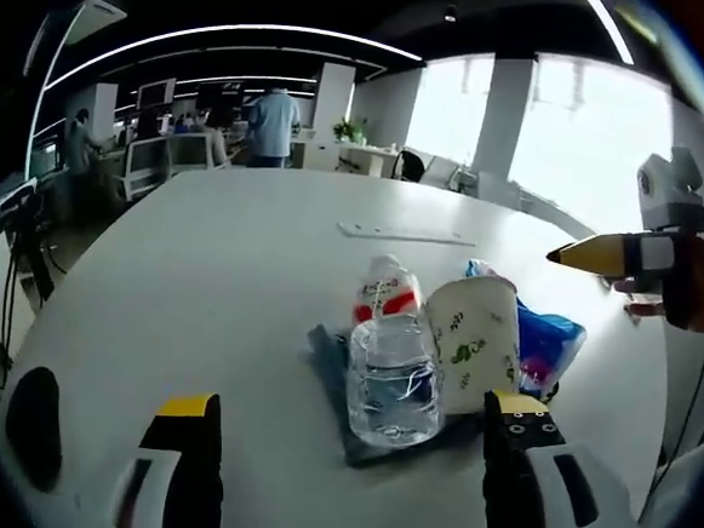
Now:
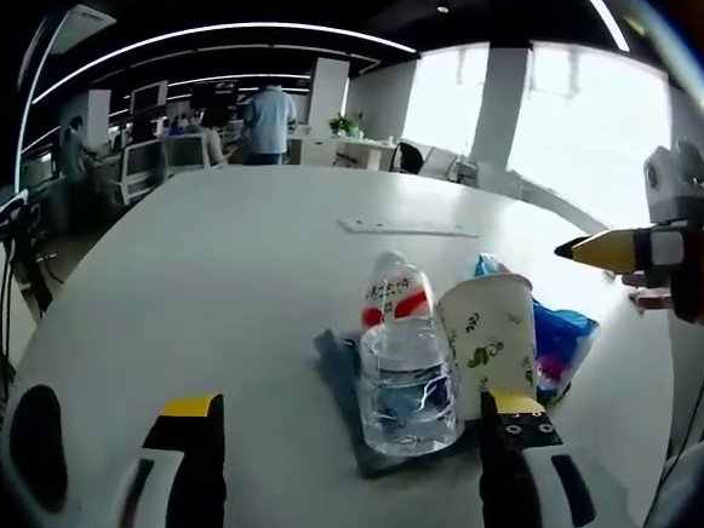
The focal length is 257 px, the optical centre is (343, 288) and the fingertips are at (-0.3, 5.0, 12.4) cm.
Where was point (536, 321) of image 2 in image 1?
[520, 323]
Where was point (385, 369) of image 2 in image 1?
[375, 366]
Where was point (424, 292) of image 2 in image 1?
[413, 292]
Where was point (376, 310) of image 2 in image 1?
[366, 307]
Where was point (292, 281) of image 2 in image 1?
[289, 280]
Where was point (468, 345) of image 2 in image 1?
[451, 342]
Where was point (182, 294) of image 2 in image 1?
[183, 289]
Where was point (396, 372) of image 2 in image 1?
[385, 368]
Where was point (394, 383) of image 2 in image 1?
[380, 376]
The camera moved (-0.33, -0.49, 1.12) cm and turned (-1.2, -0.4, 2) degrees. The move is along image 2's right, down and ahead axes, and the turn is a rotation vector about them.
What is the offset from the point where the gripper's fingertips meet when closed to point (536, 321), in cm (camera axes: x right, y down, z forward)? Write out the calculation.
Same point in image 1: (520, 323)
Lens distortion: too large to triangulate
Estimated depth ≈ 15.8 cm
Right of the camera ≈ 15.1 cm
Down from the camera ≈ 2.6 cm
Offset = (right, down, depth) - fingertips = (15.1, 2.6, 15.8) - (-0.3, 5.0, 12.4) = (15.4, -2.4, 3.4) cm
Between the fingers? no
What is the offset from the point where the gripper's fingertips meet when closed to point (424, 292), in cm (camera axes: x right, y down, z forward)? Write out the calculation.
Same point in image 1: (413, 292)
Lens distortion: small
Without the rotation = (413, 292) rotated by (1.2, 0.4, -2) degrees = (415, 284)
Shift in x = 415 - 424 = -9 px, too small to triangulate
Estimated depth ≈ 16.0 cm
Right of the camera ≈ 5.3 cm
Down from the camera ≈ 0.3 cm
Offset = (right, down, depth) - fingertips = (5.3, 0.3, 16.0) - (-0.3, 5.0, 12.4) = (5.6, -4.7, 3.6) cm
Between the fingers? no
